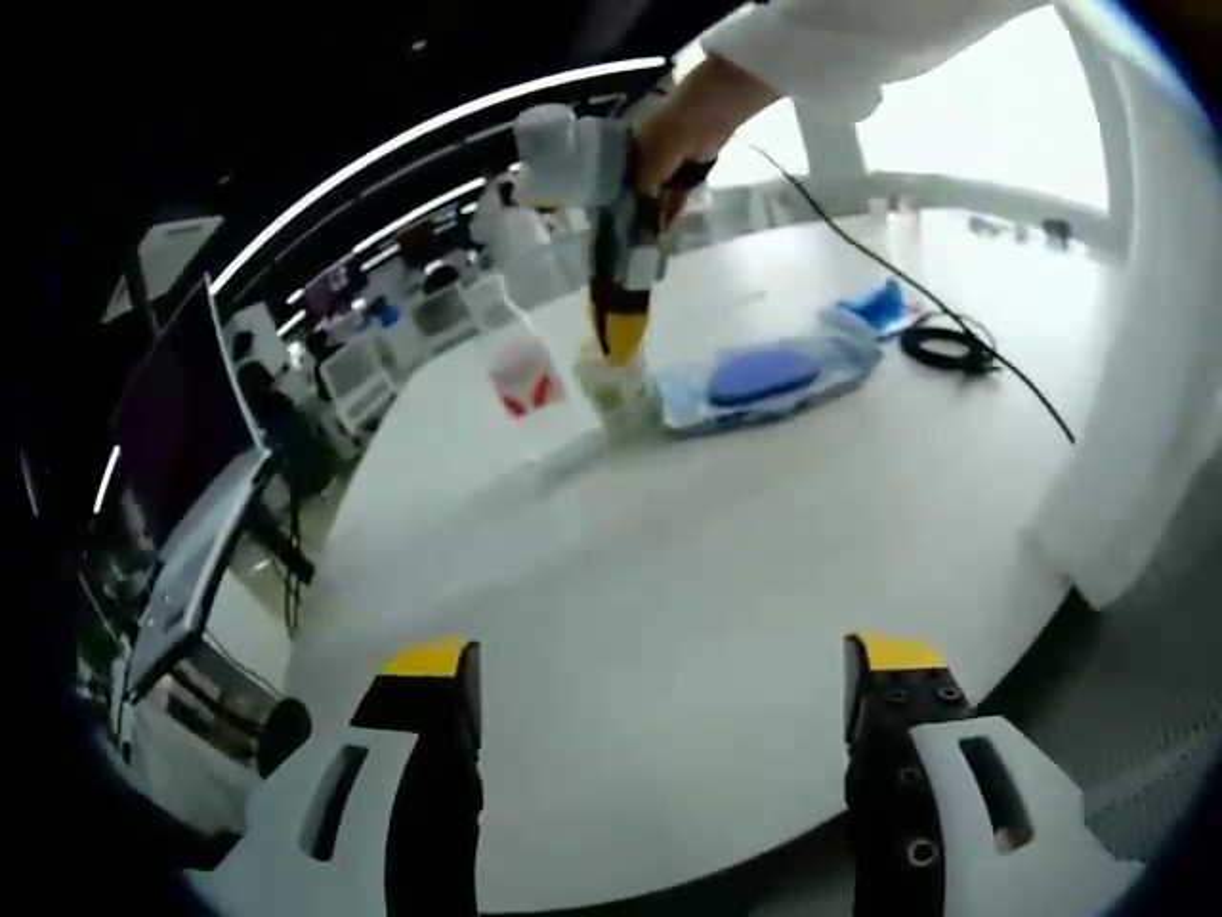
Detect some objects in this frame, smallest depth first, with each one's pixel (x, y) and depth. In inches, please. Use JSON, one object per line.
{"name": "coiled black cable", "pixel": [978, 354], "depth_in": 11.8}
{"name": "clear bottle", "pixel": [524, 377], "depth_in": 12.1}
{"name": "blue wet wipes pack", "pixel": [772, 381], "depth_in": 14.1}
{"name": "clear bottle", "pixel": [905, 245], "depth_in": 27.8}
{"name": "white chair", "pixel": [356, 379], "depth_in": 86.9}
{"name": "white chair", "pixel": [443, 319], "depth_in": 93.8}
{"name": "black monitor", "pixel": [421, 245], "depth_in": 100.8}

